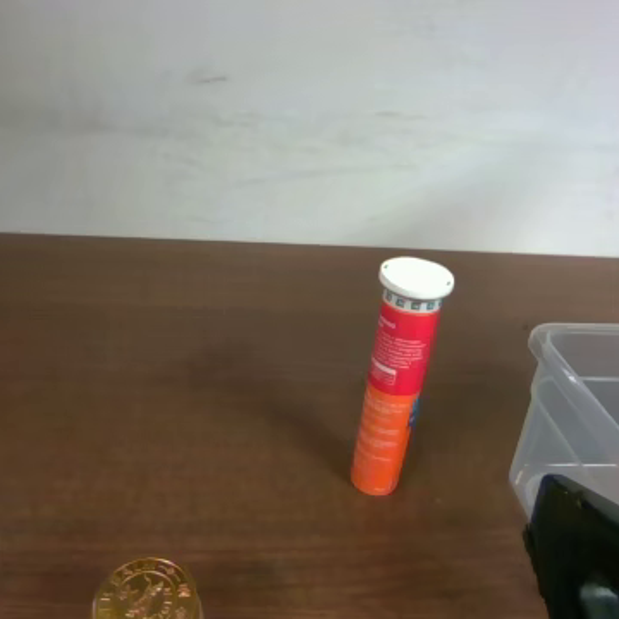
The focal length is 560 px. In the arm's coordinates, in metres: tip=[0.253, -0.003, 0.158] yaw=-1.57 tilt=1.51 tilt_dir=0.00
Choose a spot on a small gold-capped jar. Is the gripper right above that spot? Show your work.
Small gold-capped jar: at (148, 592)
Where the gripper would land: below the image
Error right in the image ≈ -0.045 m
Error up in the image ≈ 0.093 m
Image right, in the arm's axes = (cos(yaw), sin(yaw)) = (cos(-1.57), sin(-1.57)) = (0.001, -1.000)
Image up, in the arm's axes = (-sin(yaw), cos(yaw)) = (1.000, 0.001)
Move = error right × image right + error up × image up = -0.045 × (0.001, -1.000) + 0.093 × (1.000, 0.001) = (0.093, 0.045) m
New position = tip + move = (0.253, -0.003) + (0.093, 0.045) = (0.346, 0.042) m
Distance to move = √(0.093² + 0.045²) = 0.103 m
Lined up (within 0.02 m)? 0.103 ≥ 0.02, so no
